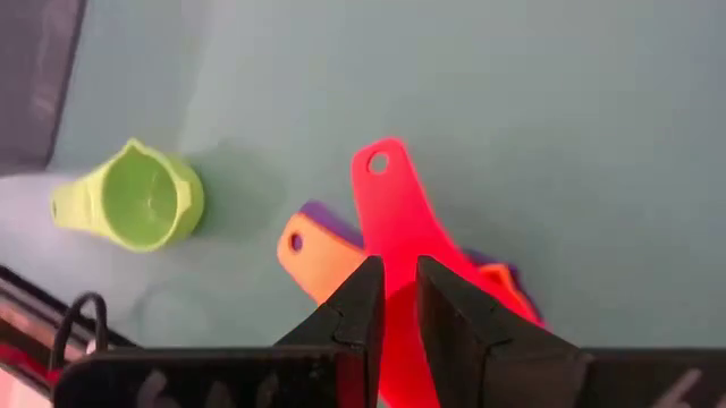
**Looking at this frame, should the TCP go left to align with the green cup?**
yes

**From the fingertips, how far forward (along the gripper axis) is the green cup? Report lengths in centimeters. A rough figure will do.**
14 cm

